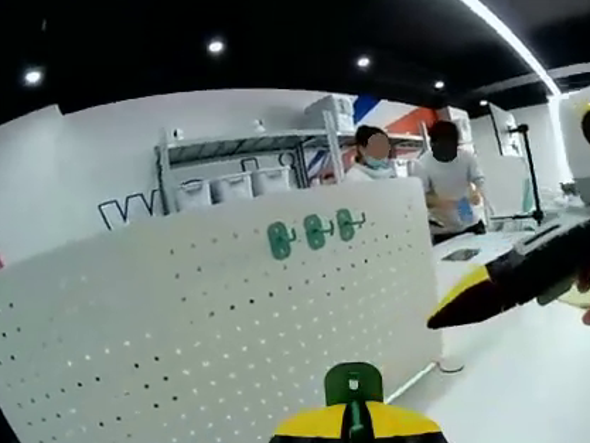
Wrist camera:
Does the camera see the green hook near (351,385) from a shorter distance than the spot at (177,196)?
Yes.
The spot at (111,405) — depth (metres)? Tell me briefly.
0.24 meters.
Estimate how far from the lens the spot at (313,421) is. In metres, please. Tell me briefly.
0.08 meters.
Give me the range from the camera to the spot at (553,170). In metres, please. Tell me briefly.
The spot at (553,170) sits about 3.56 meters away.
